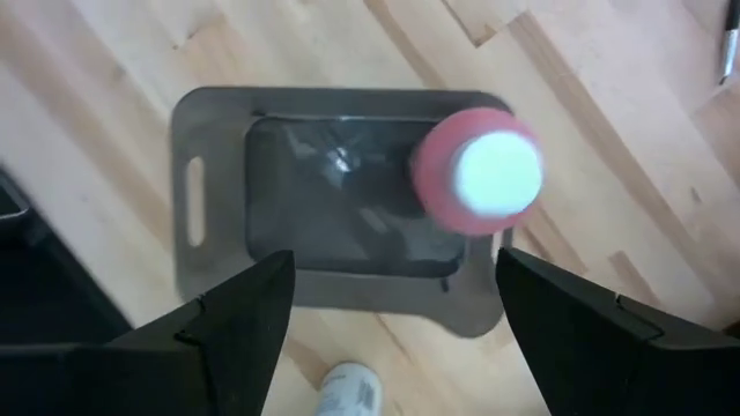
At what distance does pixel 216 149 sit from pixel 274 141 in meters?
0.049

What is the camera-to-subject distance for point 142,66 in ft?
0.990

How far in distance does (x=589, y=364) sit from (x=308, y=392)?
0.968 ft

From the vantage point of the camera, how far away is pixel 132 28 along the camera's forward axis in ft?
0.977

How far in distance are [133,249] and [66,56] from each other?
16.4 cm

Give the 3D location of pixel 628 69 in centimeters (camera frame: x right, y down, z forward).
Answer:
(18.8, -10.0, 27.1)

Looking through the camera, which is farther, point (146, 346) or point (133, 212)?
point (133, 212)

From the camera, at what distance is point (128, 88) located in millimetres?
305

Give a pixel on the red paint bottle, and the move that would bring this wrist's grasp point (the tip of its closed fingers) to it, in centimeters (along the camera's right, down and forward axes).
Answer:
(470, 173), offset (2.4, -3.0, 1.9)

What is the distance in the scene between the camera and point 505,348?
0.298 m

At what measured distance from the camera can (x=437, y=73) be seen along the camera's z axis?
0.275m

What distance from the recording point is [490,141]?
12.6 centimetres

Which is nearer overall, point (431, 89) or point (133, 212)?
point (431, 89)

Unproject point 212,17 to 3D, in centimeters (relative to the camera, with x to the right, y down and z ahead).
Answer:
(-12.3, -14.8, 29.2)

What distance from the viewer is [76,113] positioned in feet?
1.002

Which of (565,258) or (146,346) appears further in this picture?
(565,258)

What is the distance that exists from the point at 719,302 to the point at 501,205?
0.274 meters

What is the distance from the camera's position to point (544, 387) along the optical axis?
0.085 metres
